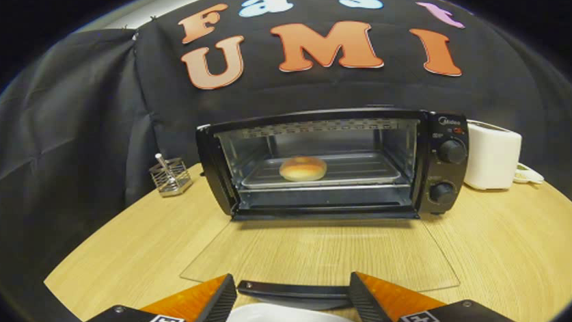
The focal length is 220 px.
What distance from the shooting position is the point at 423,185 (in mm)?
248

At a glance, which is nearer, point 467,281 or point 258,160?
point 467,281

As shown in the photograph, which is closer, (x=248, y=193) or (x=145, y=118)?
(x=248, y=193)

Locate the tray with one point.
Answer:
[368,170]

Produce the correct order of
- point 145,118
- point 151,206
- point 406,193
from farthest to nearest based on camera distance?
point 145,118, point 151,206, point 406,193

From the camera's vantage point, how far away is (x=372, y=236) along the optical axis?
257 mm

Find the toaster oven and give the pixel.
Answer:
(331, 164)

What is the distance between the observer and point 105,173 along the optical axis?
762 mm

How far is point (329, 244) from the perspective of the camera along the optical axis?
26.1cm

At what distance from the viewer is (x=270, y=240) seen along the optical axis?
0.294 metres

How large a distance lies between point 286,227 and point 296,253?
62 mm

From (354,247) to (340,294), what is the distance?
4.47 inches

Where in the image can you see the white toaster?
[492,154]

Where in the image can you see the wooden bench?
(498,253)

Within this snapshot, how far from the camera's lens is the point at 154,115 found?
922 mm

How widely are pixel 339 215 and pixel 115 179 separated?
997 mm

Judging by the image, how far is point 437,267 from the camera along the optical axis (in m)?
0.176

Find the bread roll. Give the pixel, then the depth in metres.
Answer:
[303, 168], 0.339 metres

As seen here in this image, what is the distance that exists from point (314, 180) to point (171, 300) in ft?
0.883

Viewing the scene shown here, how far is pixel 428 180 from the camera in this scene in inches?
9.42

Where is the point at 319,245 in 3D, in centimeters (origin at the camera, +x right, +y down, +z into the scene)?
(4.3, 12.1, 26.3)

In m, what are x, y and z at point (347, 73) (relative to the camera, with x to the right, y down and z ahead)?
(0.195, -0.339, 0.668)
